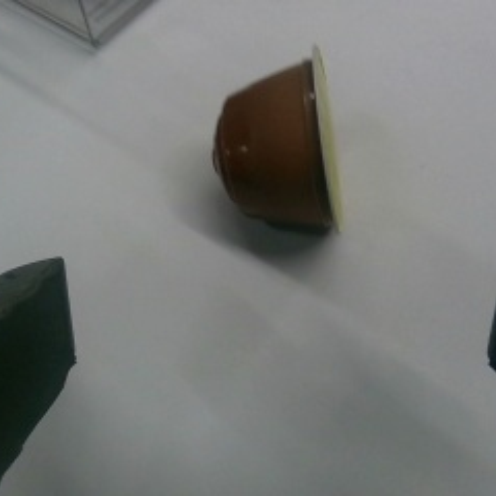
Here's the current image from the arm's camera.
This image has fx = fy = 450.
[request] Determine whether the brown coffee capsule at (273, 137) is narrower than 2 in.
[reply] yes
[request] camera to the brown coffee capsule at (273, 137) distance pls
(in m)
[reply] The camera is 0.116 m from the brown coffee capsule at (273, 137).
